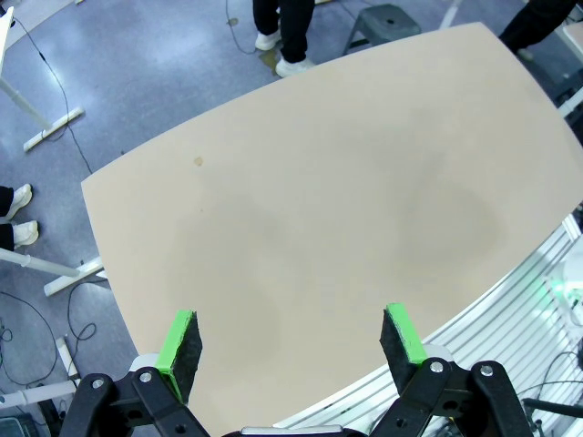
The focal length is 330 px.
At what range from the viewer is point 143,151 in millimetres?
631

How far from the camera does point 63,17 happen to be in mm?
1983

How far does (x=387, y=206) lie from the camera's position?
0.602 metres

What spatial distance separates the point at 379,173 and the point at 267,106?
26.7cm

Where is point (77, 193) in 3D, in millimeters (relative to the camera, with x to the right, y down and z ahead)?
(-1163, -170, 1548)

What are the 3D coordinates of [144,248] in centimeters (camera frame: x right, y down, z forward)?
(-27.2, 4.6, 57.7)

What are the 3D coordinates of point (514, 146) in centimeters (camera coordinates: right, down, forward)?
(53.5, -18.7, 64.7)

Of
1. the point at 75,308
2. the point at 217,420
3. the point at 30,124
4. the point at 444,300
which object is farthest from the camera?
the point at 30,124

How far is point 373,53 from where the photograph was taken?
0.707 metres

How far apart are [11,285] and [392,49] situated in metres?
2.129

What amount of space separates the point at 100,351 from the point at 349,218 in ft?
4.551

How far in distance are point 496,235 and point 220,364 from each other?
1.932 feet

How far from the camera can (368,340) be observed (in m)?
0.536

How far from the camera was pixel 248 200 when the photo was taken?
0.603m

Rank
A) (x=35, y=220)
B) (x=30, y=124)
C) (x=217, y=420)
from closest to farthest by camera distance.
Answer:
(x=217, y=420), (x=35, y=220), (x=30, y=124)

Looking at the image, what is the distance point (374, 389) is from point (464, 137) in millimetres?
581

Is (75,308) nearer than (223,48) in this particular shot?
Yes

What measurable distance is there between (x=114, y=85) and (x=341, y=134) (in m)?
1.775

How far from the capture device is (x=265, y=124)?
0.647 meters

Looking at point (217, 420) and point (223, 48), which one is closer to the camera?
point (217, 420)

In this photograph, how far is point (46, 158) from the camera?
1612mm

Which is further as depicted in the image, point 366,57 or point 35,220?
point 35,220

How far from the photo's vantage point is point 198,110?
167.5cm
